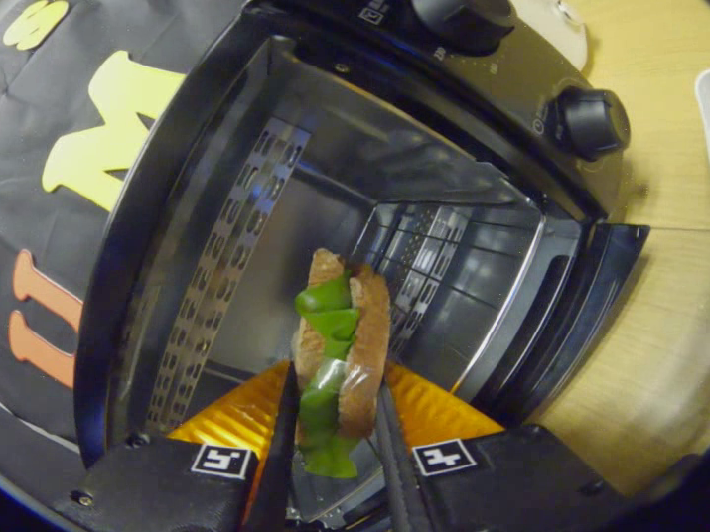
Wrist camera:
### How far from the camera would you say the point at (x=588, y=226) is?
The camera is 0.120 m from the point at (x=588, y=226).

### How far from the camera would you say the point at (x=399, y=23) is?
The camera is 0.069 m from the point at (x=399, y=23).

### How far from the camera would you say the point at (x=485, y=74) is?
The camera is 0.080 m from the point at (x=485, y=74).

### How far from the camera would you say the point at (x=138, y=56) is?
The camera is 0.405 m from the point at (x=138, y=56).

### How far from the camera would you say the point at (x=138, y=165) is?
The camera is 0.067 m from the point at (x=138, y=165).

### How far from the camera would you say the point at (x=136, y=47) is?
The camera is 0.396 m from the point at (x=136, y=47).

